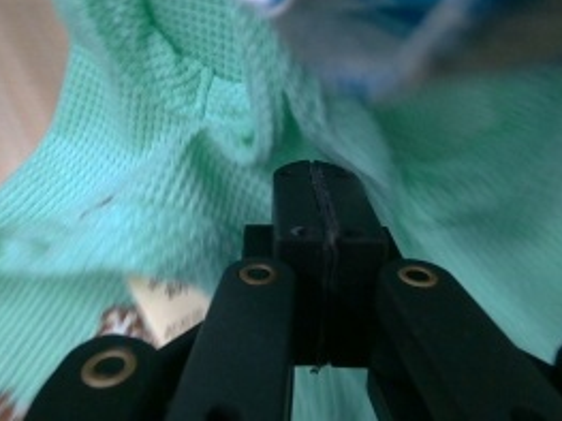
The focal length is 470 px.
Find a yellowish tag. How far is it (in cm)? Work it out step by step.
Position in the image: (172, 304)
Edges: (142, 314), (196, 288)
Size in pixels = sqrt((196 - 142)^2 + (314 - 288)^2) = 60 px
True size ≈ 1.2 cm
Distance = focal length * true size / size in pixels = 470 * 1.2 / 60 = 9.4 cm
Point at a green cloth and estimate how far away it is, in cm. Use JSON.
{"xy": [486, 159], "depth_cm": 10.9}
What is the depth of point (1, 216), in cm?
11.1
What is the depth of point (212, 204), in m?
0.102
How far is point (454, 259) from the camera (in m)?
0.102
